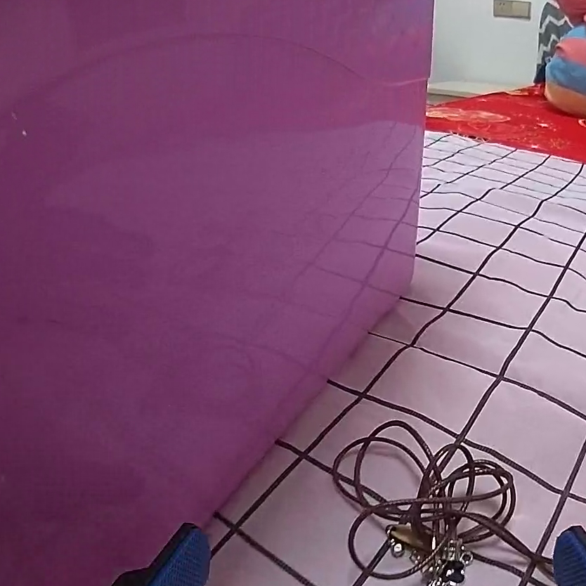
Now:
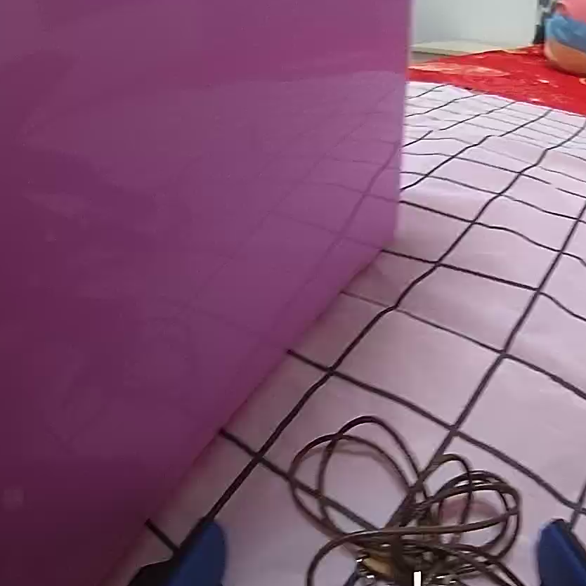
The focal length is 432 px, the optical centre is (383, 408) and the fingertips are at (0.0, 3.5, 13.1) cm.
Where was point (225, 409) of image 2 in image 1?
[279, 422]
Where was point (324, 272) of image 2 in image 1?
[353, 316]
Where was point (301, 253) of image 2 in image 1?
[334, 300]
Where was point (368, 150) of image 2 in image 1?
[388, 207]
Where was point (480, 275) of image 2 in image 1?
[481, 318]
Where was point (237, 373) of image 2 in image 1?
[291, 393]
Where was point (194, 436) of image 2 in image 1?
[254, 442]
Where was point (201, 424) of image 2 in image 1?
[259, 432]
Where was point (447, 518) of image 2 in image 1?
[456, 494]
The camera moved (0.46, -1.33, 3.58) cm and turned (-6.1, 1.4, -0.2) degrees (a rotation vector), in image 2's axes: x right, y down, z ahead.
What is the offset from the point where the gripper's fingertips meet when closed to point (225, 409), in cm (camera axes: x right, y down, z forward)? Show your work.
Match in image 1: (279, 422)
Lens distortion: too large to triangulate
Depth by eye ≈ 13.1 cm
Right of the camera ≈ -5.0 cm
Down from the camera ≈ 0.0 cm
Offset = (right, down, depth) - fingertips = (-5.0, 0.0, 13.1) - (0.0, 3.5, 13.1) = (-5.0, -3.5, 0.0) cm
Would the fingertips close on that exact spot? no
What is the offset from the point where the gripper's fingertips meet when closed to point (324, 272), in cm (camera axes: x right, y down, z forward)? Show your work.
Match in image 1: (353, 316)
Lens distortion: too large to triangulate
Depth by eye ≈ 15.2 cm
Right of the camera ≈ -2.2 cm
Down from the camera ≈ -5.0 cm
Offset = (right, down, depth) - fingertips = (-2.2, -5.0, 15.2) - (0.0, 3.5, 13.1) = (-2.2, -8.5, 2.1) cm
Would the fingertips close on that exact spot? no
